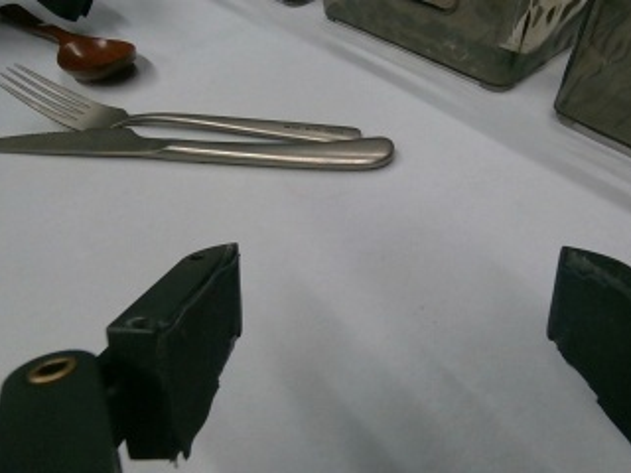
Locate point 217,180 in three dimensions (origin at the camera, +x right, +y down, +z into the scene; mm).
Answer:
(-44, -26, 199)

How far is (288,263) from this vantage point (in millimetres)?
163

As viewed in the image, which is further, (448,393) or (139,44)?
(139,44)

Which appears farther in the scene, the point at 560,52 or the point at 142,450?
the point at 560,52

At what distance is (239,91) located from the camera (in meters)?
0.247

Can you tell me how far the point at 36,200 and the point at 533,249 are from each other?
0.217 m

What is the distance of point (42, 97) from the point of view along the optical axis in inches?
10.70

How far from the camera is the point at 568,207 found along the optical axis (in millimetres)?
159

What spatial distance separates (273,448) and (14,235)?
0.493ft

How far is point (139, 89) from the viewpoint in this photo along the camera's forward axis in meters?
0.264

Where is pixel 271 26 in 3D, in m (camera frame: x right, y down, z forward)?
(-0.030, -0.145, 0.299)

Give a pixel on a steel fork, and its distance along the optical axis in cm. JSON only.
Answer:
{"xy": [192, 121], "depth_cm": 22.7}

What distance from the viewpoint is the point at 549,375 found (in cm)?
12.0

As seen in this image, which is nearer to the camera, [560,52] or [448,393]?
[448,393]

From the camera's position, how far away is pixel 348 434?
0.392 feet

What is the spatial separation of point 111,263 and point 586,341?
165 millimetres

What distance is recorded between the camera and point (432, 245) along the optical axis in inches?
6.21

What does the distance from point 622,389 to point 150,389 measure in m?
0.078
